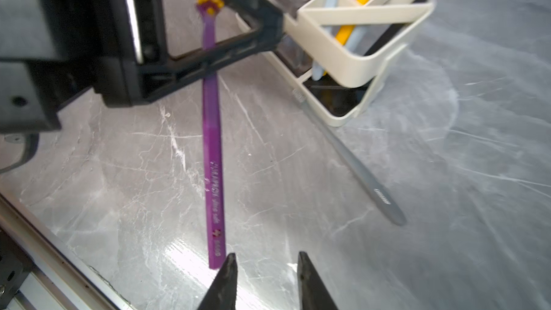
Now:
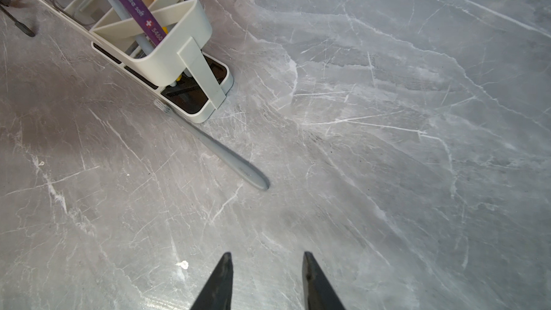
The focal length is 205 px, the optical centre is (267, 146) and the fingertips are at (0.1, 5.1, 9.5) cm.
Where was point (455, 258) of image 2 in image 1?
out of view
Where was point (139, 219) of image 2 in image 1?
[254, 203]
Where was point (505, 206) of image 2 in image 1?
out of view
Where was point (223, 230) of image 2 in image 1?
[344, 249]
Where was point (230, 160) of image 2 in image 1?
[366, 178]
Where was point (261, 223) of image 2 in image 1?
[388, 258]
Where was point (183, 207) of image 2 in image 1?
[303, 208]
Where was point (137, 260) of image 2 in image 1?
[248, 243]
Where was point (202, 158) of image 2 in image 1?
[331, 164]
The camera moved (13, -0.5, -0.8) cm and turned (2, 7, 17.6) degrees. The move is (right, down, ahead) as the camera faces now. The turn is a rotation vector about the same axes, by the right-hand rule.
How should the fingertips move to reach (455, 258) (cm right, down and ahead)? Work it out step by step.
In image 1: out of view, so can't triangulate
Estimated depth ≈ 19.5 cm
Right of the camera ≈ 18.0 cm
Down from the camera ≈ 10.0 cm
From the fingertips = (right, down, depth) − fingertips = (18.0, 10.0, 19.5) − (0.1, 5.1, 9.5) = (17.9, 4.9, 10.0) cm
Would the fingertips close on that exact spot? no
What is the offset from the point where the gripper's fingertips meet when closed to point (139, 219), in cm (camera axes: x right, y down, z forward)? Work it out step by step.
In image 1: (254, 203)
Lens distortion: small
With the camera's turn undone = (254, 203) rotated by (-2, -7, -17.6) degrees = (248, 216)
Shift in x = 248 − 139 = 109 px
Pixels from centre = 248 − 267 = -19 px
Depth = (focal length × move right − pixels from centre × move ahead) / shift = (205 × 13 − (-19) × (-0.8)) / 109 = (2665 − 15.2) / 109 = 2649.8 / 109 = 24.3 cm
Right of the camera ≈ -15.2 cm
Down from the camera ≈ 8.0 cm
From the fingertips = (right, down, depth) − fingertips = (-15.2, 8.0, 24.3) − (0.1, 5.1, 9.5) = (-15.3, 2.9, 14.8) cm
Would the fingertips close on that exact spot? no
